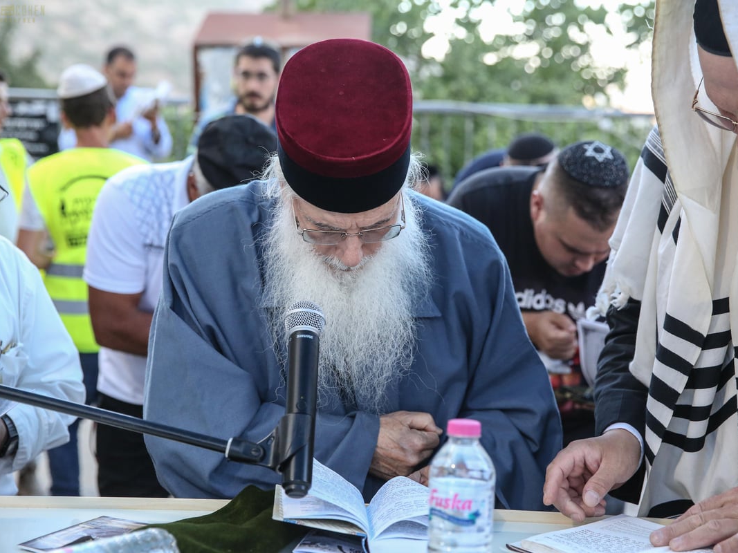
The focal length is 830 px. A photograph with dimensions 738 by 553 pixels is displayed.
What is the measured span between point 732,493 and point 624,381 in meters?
0.53

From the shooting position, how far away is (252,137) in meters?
3.55

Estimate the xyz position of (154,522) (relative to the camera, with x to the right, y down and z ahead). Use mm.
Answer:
(-485, 556, 1892)

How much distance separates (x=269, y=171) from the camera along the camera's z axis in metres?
2.67

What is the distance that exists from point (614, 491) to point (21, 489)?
4.06m

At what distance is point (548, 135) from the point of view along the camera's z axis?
341 inches

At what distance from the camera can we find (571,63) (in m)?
11.5

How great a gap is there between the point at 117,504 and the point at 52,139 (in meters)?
6.86

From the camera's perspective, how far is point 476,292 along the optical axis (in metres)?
2.51

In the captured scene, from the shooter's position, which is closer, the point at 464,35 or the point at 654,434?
the point at 654,434

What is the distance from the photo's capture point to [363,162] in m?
2.22

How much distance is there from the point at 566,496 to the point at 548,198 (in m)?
2.11

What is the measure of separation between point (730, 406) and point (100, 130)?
12.9 feet

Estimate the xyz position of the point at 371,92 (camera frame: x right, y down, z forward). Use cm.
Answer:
(1, -49, 223)

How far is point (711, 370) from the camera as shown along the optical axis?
209 cm

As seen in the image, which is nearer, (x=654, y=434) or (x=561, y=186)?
(x=654, y=434)

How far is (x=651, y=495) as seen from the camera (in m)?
2.26

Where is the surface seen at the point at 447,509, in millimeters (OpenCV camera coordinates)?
(143, 423, 1509)

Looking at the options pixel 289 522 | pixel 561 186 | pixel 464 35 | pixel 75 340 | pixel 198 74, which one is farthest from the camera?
pixel 464 35

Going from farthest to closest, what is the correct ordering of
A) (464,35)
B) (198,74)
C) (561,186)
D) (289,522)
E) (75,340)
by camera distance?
(464,35)
(198,74)
(75,340)
(561,186)
(289,522)

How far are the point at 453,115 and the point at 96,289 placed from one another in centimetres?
587

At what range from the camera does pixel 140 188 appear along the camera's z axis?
371 cm

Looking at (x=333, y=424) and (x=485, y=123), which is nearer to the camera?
(x=333, y=424)
